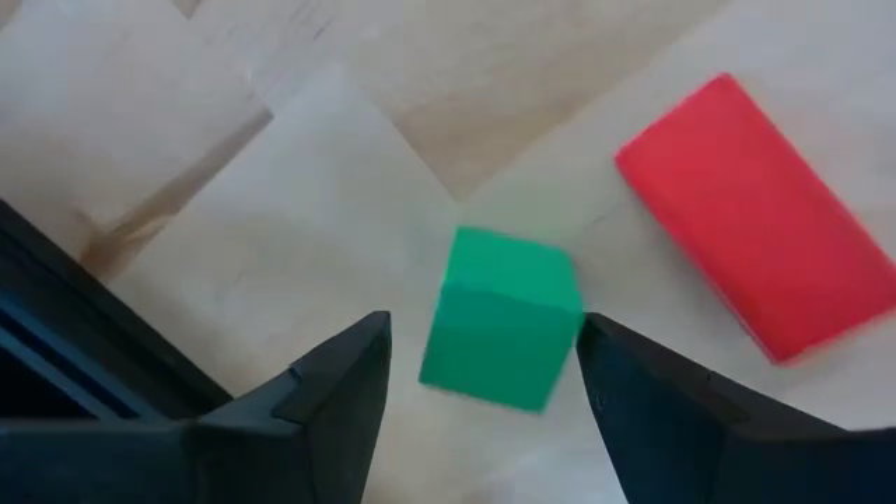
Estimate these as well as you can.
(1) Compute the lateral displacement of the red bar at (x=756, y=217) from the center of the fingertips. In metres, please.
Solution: Probably 0.056 m to the right.
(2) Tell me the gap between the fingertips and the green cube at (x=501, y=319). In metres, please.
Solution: Around 0.014 m, I'd say.
